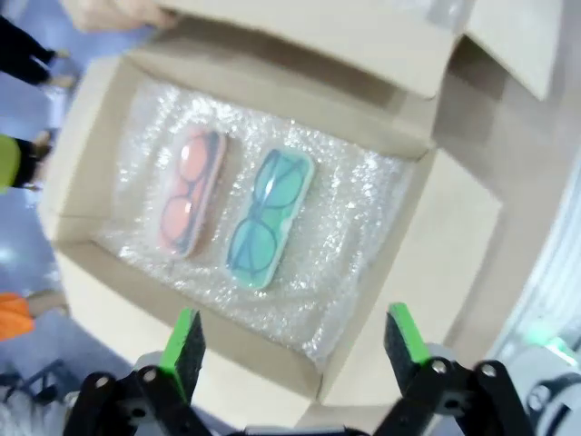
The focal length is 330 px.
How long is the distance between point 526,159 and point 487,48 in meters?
0.15

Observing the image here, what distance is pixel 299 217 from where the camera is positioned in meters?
0.38

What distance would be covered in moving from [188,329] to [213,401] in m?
0.25

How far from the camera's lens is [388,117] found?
27.6 cm

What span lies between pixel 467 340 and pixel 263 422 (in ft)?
0.83

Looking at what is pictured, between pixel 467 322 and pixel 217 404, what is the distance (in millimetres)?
303

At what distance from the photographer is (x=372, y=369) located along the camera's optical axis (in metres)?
0.27

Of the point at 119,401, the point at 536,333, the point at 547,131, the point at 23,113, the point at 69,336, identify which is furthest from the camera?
the point at 23,113

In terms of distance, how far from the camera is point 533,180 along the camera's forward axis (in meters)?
0.33

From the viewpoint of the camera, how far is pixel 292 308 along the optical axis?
373 millimetres

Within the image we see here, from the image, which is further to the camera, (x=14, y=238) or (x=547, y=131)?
(x=14, y=238)

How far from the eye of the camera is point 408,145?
296 millimetres

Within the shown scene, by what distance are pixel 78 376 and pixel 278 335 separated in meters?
1.81

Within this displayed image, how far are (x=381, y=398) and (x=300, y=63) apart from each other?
13.40 inches

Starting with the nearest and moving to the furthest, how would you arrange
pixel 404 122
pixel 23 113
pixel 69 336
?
pixel 404 122 < pixel 69 336 < pixel 23 113

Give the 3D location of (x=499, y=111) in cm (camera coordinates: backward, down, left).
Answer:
(-33.3, -13.8, -25.9)

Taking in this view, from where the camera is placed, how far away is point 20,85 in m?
1.63

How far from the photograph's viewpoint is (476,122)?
13.36 inches

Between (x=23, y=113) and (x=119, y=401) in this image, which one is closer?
(x=119, y=401)

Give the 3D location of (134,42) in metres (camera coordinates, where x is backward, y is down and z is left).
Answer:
(-1.428, -0.958, 0.822)

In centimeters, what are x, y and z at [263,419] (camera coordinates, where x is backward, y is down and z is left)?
(-29.8, 20.2, 2.7)

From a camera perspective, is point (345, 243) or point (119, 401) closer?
point (119, 401)

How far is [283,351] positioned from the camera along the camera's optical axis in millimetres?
346
